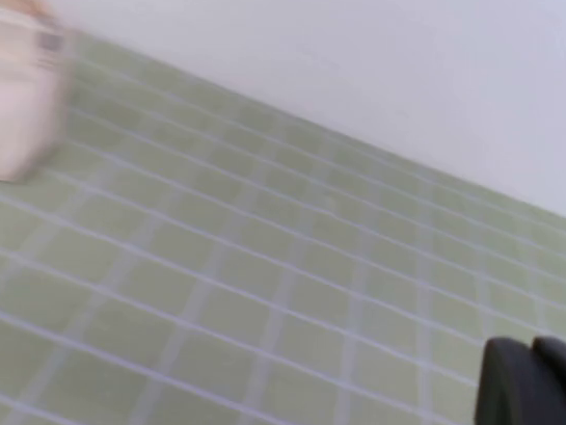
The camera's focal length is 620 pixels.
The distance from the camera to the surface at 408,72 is 56 cm.
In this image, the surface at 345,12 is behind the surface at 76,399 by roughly 26 cm.
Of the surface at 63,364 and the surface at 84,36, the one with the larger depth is the surface at 84,36.
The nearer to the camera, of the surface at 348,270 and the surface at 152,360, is the surface at 152,360.
